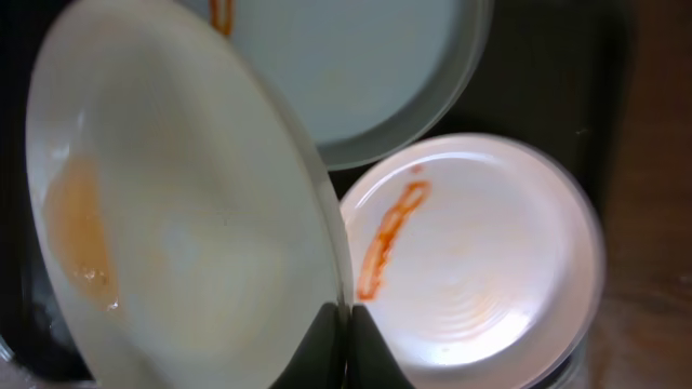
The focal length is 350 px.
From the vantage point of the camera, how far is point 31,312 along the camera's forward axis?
0.248 m

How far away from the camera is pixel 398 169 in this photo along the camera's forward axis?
240 mm

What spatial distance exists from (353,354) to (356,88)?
19.5 cm

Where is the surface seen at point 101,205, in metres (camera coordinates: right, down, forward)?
(-0.087, 0.005, 0.126)

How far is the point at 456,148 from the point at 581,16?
0.122 m

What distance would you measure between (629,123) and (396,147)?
16.2 cm

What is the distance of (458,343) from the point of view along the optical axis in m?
0.251

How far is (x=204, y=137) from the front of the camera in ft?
0.356

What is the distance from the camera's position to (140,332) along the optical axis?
0.130m

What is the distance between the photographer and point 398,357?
247 millimetres

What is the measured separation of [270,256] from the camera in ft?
0.366

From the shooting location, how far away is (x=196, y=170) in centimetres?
11.3

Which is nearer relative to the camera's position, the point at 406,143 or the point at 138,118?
the point at 138,118

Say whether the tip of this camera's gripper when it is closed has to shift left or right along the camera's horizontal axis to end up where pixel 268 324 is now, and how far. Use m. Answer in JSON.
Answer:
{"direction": "left", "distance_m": 0.024}

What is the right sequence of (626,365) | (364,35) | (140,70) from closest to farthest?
(140,70) → (364,35) → (626,365)

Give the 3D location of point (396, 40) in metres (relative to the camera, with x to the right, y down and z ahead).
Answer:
(0.035, -0.100, 0.228)

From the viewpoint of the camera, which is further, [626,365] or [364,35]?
[626,365]

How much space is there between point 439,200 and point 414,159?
0.109ft

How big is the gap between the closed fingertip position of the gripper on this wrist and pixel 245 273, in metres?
0.039

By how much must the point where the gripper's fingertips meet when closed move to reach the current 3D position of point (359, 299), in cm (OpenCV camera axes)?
(1.2, 4.0, 15.0)

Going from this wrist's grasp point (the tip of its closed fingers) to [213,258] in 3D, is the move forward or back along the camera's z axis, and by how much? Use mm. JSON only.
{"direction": "forward", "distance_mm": 23}

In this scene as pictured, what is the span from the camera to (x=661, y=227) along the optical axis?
0.248 metres

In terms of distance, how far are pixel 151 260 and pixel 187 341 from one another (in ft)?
0.105

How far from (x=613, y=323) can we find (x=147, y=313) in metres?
0.304

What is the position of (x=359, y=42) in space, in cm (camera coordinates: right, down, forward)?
(1.1, -9.8, 22.7)

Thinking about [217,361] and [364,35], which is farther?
[364,35]

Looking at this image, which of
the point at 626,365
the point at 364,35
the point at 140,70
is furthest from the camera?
the point at 626,365
